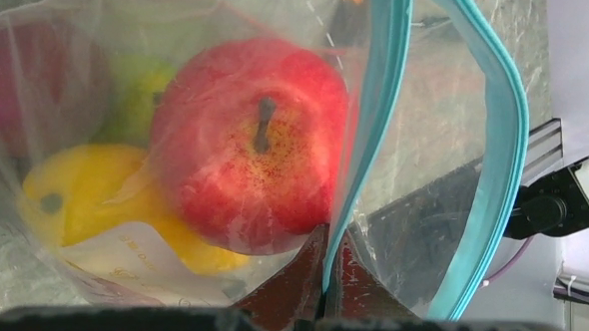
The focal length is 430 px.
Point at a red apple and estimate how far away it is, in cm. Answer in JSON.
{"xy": [25, 68], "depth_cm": 22.4}
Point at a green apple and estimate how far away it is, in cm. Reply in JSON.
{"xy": [143, 73], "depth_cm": 25.4}
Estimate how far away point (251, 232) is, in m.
0.156
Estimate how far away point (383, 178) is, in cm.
42.2
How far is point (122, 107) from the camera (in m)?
0.243
